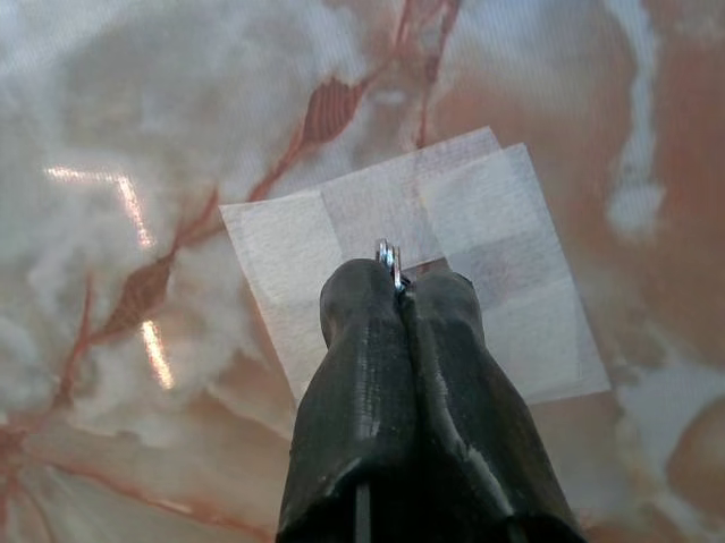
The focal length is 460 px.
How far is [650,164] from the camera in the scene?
13.6 centimetres

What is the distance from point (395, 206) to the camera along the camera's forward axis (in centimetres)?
14.8

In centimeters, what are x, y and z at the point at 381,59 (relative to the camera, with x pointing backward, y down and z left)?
(-13.9, -6.5, -0.6)

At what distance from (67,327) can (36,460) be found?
63 millimetres

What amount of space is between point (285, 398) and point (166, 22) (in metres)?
0.13

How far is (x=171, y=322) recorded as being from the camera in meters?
0.17

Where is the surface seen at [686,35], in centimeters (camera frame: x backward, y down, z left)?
(-12.8, -6.7, -9.2)

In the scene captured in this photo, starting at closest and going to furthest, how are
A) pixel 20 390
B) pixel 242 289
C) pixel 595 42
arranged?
1. pixel 595 42
2. pixel 242 289
3. pixel 20 390

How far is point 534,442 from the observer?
0.06 m

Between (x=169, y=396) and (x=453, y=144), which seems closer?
(x=453, y=144)

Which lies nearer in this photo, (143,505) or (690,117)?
(690,117)

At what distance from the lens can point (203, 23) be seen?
143 millimetres

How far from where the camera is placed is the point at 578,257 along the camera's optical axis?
0.14m

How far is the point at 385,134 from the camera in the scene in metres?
0.14

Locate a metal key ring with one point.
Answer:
(388, 257)

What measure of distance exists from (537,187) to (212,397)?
0.14 meters

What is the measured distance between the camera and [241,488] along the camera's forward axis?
17.9 centimetres

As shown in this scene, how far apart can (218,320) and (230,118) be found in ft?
0.23
